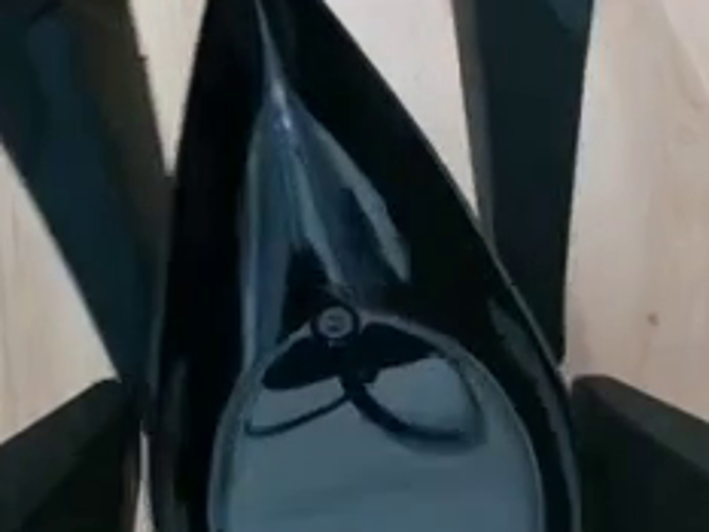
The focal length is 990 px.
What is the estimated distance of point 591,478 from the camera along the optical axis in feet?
0.337

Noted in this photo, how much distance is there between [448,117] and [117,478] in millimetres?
177

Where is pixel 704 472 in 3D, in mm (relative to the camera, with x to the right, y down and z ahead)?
(28, 17, 82)

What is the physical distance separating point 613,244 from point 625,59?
51 millimetres

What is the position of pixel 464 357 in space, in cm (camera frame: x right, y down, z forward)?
(1.1, 0.9, 10.3)

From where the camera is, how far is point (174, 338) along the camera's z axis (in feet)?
0.344

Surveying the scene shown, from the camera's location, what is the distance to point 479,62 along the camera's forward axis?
0.107 m

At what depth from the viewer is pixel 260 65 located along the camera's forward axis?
0.342 feet

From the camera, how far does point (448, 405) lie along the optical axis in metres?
0.102

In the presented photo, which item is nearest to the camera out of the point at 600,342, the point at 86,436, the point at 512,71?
the point at 86,436

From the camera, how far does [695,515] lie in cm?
8.3

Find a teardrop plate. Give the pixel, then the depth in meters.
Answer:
(339, 387), 0.101 meters

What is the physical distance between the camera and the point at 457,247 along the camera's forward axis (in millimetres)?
105

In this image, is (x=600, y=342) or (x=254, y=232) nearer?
(x=254, y=232)

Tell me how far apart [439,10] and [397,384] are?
186 millimetres

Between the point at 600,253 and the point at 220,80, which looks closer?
the point at 220,80

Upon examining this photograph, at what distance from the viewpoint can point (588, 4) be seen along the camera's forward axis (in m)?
0.106
